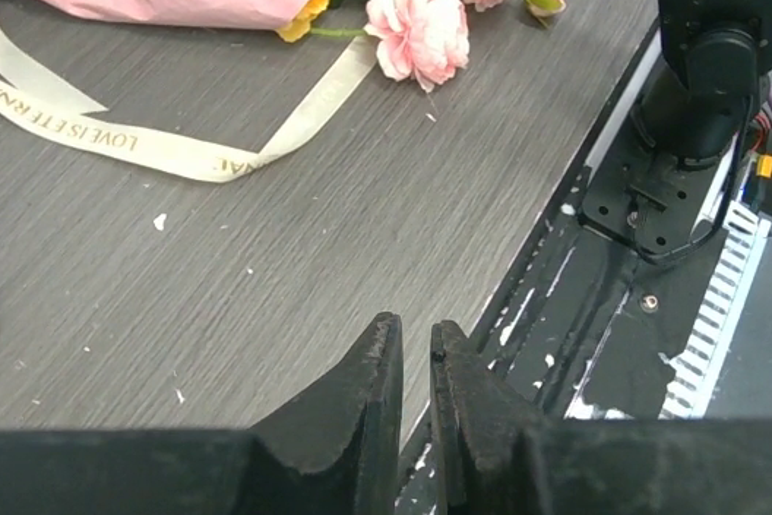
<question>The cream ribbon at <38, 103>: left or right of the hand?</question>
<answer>left</answer>
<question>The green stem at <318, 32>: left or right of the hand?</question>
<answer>left</answer>
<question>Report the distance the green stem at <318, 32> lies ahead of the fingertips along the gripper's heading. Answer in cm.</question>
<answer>31.6</answer>
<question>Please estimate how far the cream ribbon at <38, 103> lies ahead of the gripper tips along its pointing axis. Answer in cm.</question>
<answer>24.6</answer>
